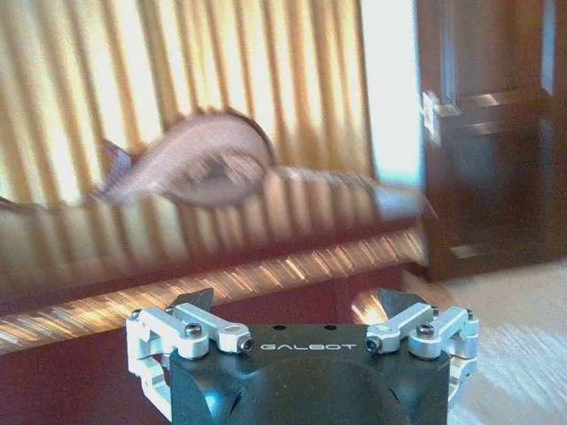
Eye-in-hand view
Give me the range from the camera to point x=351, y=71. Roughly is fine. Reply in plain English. Estimated at 255 centimetres.
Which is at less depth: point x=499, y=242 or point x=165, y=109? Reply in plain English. Point x=499, y=242 is nearer the lens.
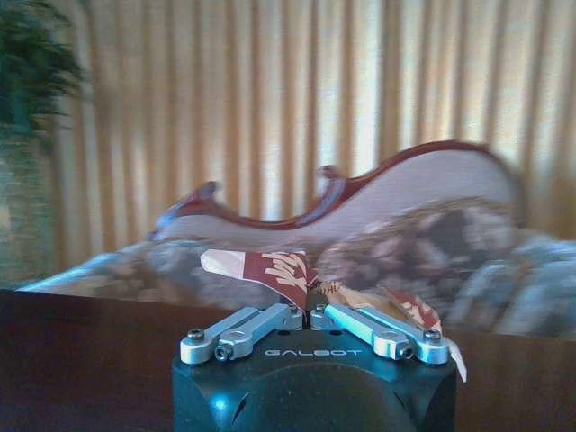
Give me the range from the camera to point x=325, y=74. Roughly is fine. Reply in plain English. Estimated at 201 centimetres.
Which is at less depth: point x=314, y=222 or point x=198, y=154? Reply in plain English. Point x=314, y=222 is nearer the lens.
